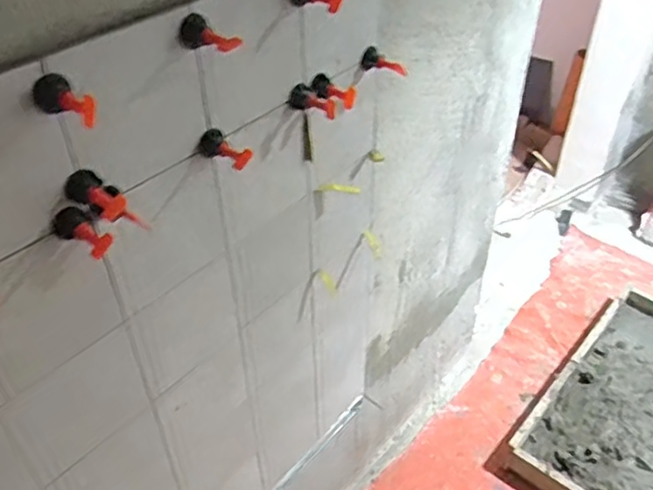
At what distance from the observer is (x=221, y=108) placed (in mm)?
672

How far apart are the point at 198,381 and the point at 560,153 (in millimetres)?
2077

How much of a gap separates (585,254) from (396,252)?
4.439ft

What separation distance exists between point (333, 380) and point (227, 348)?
1.297ft

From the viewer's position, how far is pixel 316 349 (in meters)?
1.104

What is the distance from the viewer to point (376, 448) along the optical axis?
5.456ft

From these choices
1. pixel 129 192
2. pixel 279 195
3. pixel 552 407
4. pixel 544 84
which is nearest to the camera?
pixel 129 192

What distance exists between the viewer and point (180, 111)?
63.2 centimetres

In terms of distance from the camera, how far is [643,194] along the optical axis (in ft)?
7.922

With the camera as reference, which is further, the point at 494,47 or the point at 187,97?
the point at 494,47

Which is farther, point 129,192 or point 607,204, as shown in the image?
point 607,204

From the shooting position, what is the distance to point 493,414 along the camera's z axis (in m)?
1.787

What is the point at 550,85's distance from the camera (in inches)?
100.76

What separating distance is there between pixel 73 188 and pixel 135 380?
0.910 feet

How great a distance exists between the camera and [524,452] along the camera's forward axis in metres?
1.587

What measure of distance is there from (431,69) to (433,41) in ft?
0.162

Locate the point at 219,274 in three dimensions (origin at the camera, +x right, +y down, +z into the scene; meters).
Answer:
(-0.134, 0.037, 0.790)

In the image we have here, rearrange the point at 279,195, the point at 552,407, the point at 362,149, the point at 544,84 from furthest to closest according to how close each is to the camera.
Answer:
the point at 544,84
the point at 552,407
the point at 362,149
the point at 279,195

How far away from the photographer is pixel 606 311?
2033 millimetres

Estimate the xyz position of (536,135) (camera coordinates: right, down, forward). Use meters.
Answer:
(0.851, -0.446, 2.569)

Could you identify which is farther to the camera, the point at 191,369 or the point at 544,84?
the point at 544,84

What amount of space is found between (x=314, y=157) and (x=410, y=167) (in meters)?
0.342

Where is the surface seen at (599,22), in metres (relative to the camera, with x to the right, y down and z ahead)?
(0.973, -0.795, 2.258)
